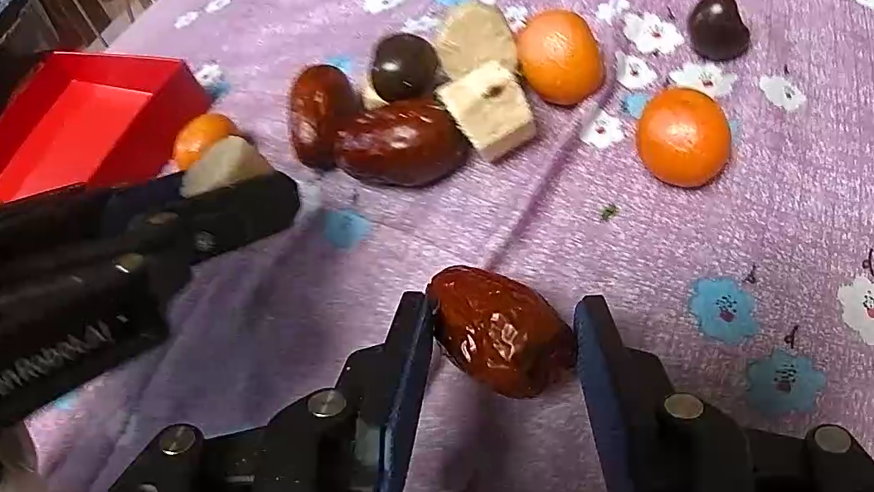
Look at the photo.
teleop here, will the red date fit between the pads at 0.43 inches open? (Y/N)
N.

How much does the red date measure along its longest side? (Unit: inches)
~1.6 inches.

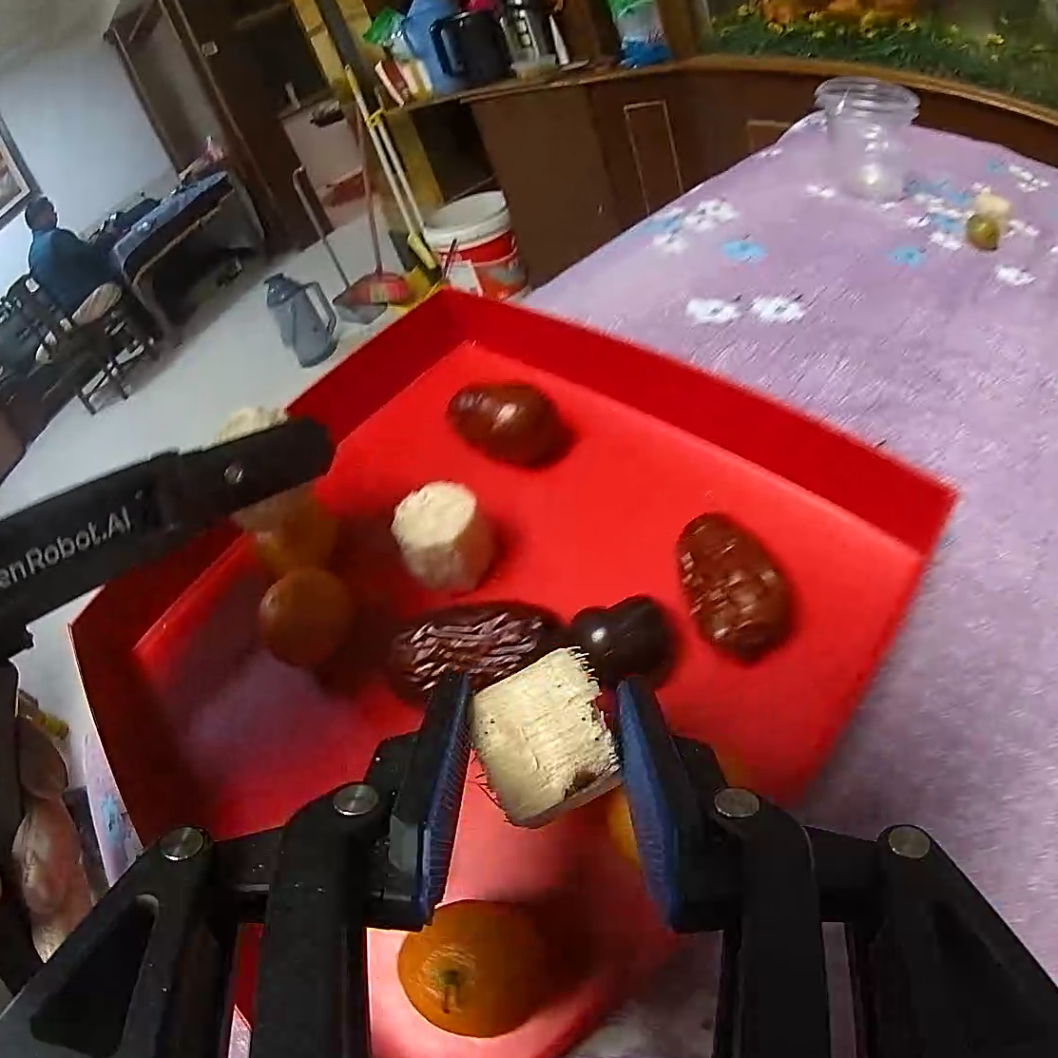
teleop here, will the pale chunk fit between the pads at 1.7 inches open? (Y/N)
Y.

